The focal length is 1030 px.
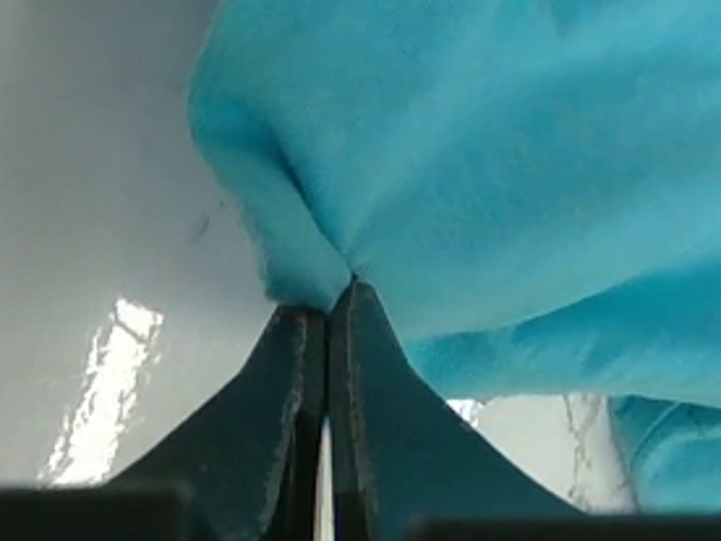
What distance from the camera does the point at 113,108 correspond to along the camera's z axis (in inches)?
7.28

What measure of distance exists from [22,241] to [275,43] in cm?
6.4

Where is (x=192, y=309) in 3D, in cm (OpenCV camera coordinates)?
(-3.3, 0.7, 20.1)

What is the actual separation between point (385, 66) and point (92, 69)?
0.184 ft

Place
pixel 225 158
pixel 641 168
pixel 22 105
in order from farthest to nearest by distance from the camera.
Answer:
1. pixel 641 168
2. pixel 22 105
3. pixel 225 158

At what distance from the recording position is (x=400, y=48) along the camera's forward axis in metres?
0.162

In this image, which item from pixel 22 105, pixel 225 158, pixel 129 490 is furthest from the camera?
pixel 22 105

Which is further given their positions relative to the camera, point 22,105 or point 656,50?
point 656,50

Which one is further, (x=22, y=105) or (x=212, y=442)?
(x=22, y=105)

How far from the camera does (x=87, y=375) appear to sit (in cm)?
19.5

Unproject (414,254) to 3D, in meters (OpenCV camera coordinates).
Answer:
(0.009, -0.003, 0.177)

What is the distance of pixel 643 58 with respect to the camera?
0.200 meters

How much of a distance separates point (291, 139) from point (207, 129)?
0.013 meters

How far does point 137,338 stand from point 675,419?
13.1cm

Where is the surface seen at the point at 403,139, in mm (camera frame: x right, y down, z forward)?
(7, -22, 168)

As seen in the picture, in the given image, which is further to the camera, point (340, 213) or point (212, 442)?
point (340, 213)

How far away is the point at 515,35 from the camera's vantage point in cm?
18.2

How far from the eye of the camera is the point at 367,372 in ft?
0.354

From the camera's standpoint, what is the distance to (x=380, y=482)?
8.1 centimetres

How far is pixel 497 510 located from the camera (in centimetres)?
7.5

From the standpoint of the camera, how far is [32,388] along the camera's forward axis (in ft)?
0.625

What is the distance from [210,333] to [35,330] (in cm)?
3.4
